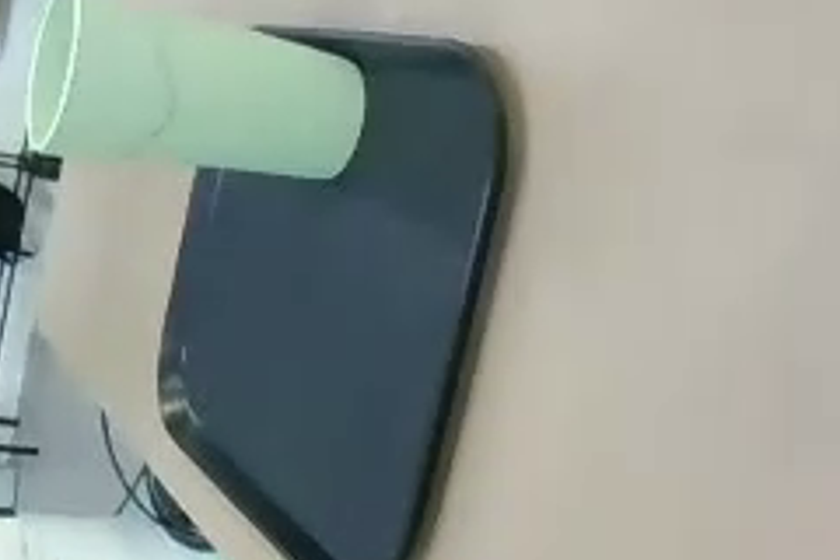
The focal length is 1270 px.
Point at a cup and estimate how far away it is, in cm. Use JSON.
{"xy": [131, 82], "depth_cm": 57.9}
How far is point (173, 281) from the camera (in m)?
0.852
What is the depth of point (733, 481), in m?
0.375
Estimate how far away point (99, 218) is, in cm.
106.5
